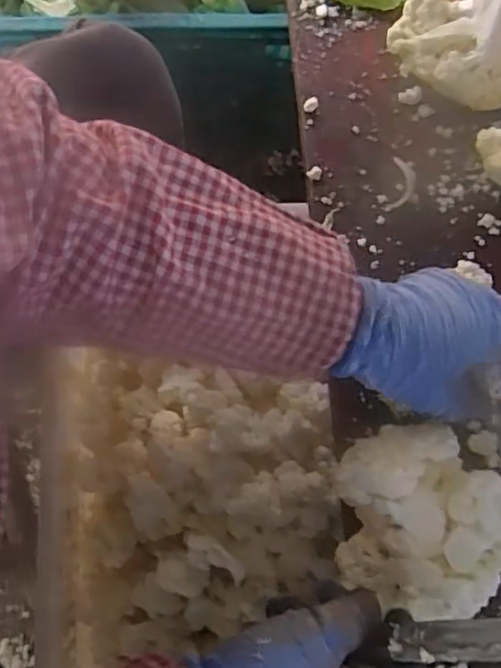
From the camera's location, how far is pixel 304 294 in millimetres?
350

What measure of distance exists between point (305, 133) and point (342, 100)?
45 mm

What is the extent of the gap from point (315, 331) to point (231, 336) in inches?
1.83

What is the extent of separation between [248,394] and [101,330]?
12.02 inches

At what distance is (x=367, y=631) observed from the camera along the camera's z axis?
0.37 m

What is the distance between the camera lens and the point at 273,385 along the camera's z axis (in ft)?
2.13

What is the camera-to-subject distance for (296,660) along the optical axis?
1.135ft

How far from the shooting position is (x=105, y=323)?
1.121 ft

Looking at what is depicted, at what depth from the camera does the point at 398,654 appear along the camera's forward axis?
0.36 meters

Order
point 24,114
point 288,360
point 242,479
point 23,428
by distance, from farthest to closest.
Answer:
point 23,428 → point 242,479 → point 288,360 → point 24,114

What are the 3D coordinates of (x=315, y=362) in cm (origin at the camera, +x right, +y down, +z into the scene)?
(3.6, 1.5, 36.8)

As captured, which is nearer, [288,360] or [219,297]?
[219,297]

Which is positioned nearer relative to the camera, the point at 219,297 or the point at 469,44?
the point at 219,297

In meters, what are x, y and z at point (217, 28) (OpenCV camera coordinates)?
(-0.033, -0.303, 0.608)

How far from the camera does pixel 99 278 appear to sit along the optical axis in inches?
12.38

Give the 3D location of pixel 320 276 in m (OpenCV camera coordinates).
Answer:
(0.038, -0.032, 0.347)

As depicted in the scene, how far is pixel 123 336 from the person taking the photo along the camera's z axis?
0.35 metres

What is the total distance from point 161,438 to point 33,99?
36.8cm

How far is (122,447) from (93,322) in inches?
10.28

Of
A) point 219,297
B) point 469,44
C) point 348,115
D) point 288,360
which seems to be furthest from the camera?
point 348,115

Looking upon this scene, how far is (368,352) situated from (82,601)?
39.5 cm

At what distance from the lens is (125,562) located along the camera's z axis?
0.62m

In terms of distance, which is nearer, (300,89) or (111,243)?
(111,243)
